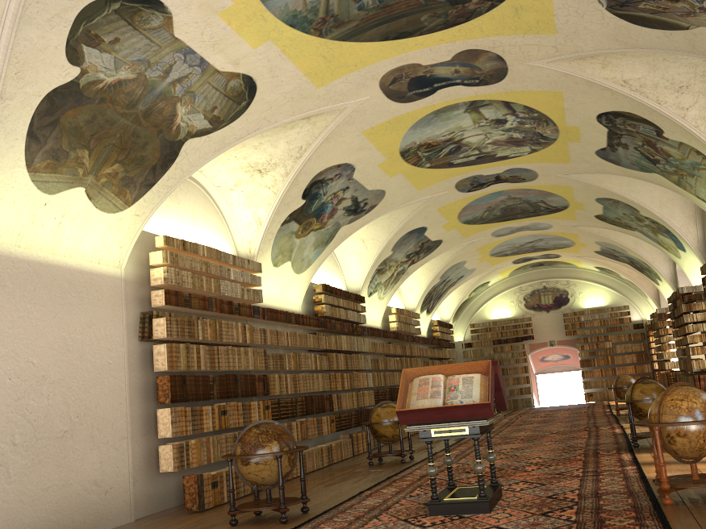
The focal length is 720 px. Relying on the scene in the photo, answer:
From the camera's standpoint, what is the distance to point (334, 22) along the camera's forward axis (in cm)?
1119

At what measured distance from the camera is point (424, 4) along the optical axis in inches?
435

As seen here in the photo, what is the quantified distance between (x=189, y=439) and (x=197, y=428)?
1.06 m

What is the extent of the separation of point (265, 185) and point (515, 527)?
9837mm

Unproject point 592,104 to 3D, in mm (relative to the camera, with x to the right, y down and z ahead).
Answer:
(4874, -3257, 14466)

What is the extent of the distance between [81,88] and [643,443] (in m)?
13.2

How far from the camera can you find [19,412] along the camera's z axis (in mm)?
9752

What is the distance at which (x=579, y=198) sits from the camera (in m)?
22.9

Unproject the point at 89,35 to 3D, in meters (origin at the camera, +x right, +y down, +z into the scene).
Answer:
(-3.37, -2.92, 9.28)

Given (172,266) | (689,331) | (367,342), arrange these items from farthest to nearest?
(367,342)
(689,331)
(172,266)

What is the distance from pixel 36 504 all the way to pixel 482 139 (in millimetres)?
12458

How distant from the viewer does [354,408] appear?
23.2 meters

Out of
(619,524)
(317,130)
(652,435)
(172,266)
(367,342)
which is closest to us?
(619,524)

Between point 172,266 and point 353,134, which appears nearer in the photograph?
point 172,266

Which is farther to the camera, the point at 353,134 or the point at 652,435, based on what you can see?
the point at 353,134

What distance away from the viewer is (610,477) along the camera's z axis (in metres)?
11.0

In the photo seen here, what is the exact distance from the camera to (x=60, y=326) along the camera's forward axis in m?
10.7

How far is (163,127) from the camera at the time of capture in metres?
11.6

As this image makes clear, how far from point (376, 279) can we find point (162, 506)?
13476 millimetres

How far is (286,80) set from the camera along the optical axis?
40.6ft

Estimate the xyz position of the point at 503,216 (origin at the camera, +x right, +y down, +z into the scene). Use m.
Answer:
(5.49, -1.75, 25.93)

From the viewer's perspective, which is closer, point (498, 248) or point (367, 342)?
point (367, 342)

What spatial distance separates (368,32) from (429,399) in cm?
608
